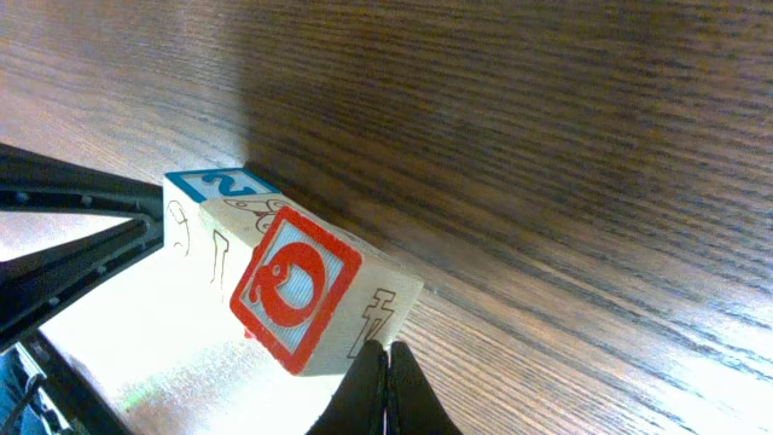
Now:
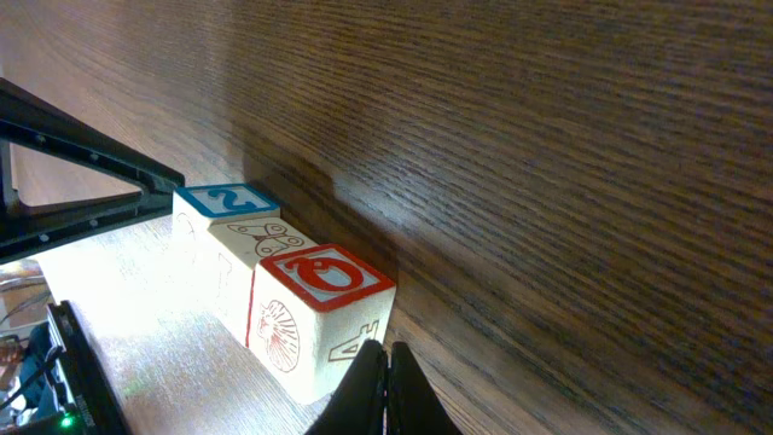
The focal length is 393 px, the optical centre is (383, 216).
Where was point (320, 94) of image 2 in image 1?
[313, 54]
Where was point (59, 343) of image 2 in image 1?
[37, 371]
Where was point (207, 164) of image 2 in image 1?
[183, 152]
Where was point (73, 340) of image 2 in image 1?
[51, 365]
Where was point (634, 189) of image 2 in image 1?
[690, 102]
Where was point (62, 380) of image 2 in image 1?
[50, 407]
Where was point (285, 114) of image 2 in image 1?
[272, 81]
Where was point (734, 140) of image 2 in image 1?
out of view
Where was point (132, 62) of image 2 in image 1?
[64, 50]
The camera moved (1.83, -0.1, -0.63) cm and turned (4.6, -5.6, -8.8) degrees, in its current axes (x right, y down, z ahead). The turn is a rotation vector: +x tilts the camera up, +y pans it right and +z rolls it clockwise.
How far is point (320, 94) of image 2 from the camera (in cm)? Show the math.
Same point in image 1: (313, 54)
Lens distortion: small
With the camera's turn undone = (313, 54) rotated by (-4.6, 5.6, 8.8) degrees = (376, 86)
Disparity in x = 376 − 320 = 56 px
Pixels from centre = 376 − 383 = -7 px
Depth = (focal length × move right − pixels from centre × move ahead) / disparity = (393 × 1.83 − (-7) × (-0.63)) / 56 = (719.19 − 4.41) / 56 = 714.78 / 56 = 12.8 cm
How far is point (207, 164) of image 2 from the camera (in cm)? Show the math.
Same point in image 1: (183, 152)
Lens distortion: small
With the camera's turn undone = (183, 152) rotated by (-4.6, 5.6, 8.8) degrees = (240, 161)
Disparity in x = 240 − 207 = 33 px
Pixels from centre = 240 − 383 = -143 px
Depth = (focal length × move right − pixels from centre × move ahead) / disparity = (393 × 1.83 − (-143) × (-0.63)) / 33 = (719.19 − 90.09) / 33 = 629.1 / 33 = 19.1 cm
